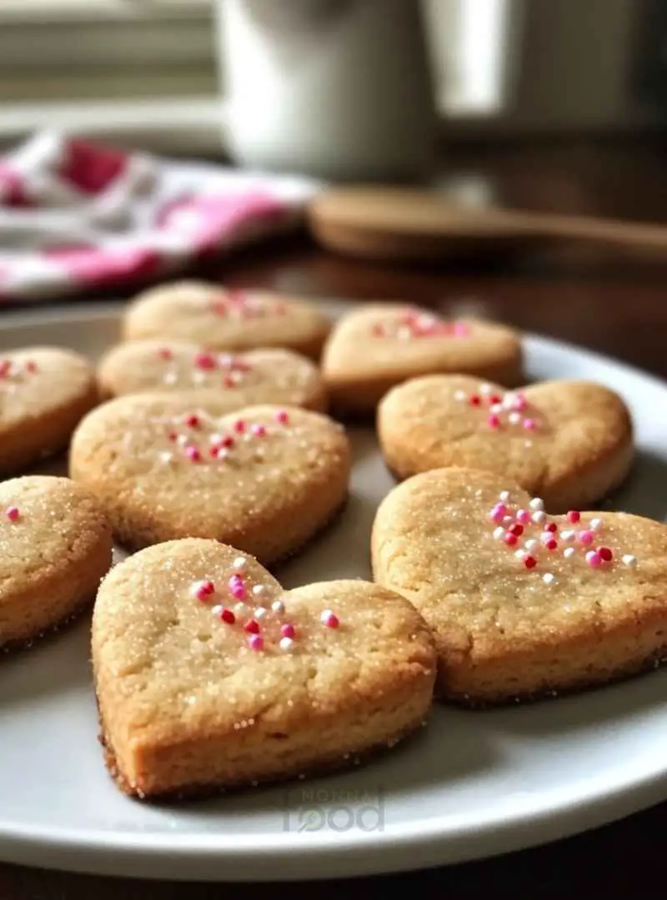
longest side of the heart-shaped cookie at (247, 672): 0.06 meters.
